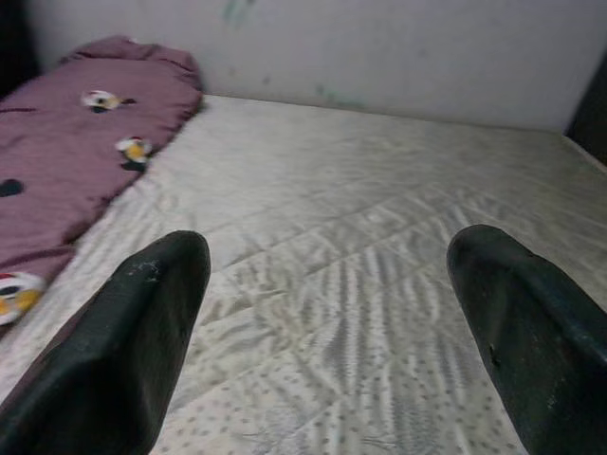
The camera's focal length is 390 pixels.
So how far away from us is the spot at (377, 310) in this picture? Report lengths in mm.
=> 585 millimetres
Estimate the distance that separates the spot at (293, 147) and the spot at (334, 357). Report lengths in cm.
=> 63 centimetres
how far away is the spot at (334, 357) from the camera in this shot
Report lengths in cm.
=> 51 centimetres
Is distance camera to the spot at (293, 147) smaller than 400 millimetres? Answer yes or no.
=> no
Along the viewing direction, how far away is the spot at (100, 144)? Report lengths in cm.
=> 87 centimetres
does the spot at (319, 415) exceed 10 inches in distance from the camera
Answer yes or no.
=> yes
